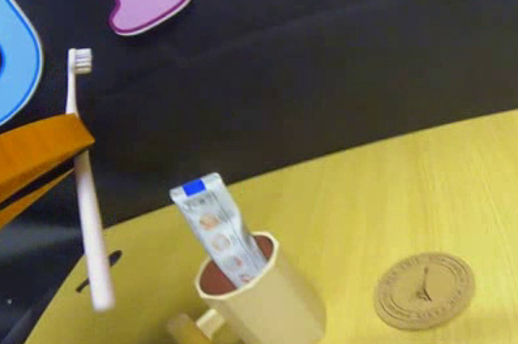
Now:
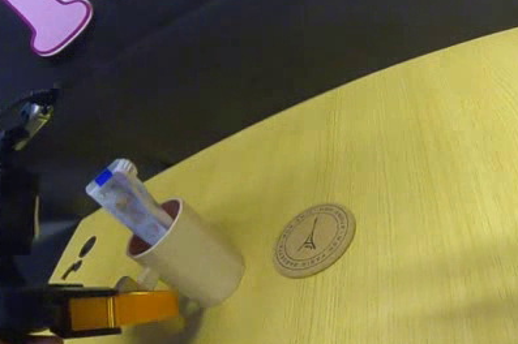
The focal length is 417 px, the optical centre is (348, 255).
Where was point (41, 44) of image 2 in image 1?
[121, 21]
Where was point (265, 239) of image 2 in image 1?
[360, 281]
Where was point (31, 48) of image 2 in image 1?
[109, 23]
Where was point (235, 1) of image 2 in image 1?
[348, 19]
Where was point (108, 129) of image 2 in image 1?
[167, 133]
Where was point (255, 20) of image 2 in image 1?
[363, 43]
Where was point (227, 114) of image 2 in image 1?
[303, 139]
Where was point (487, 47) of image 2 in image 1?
out of view
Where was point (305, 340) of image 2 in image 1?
out of view
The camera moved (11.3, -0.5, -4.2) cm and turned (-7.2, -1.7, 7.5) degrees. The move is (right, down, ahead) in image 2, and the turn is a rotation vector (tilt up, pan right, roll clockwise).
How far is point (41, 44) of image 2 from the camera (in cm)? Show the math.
Same point in image 1: (121, 21)
Lens distortion: too large to triangulate
Estimated depth ≈ 39.7 cm
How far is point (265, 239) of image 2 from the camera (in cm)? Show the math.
Same point in image 1: (360, 281)
Lens distortion: small
With the camera's turn undone = (360, 281) rotated by (7.2, 1.7, -7.5) degrees = (372, 226)
Parallax in x = 372 - 265 = 107 px
Pixels from centre = 372 - 348 = 24 px
Depth = (focal length × move right - pixels from centre × move ahead) / parallax = (417 × 11.3 - 24 × (-4.2)) / 107 = (4712.1 - (-100.8)) / 107 = 4812.9 / 107 = 45.0 cm
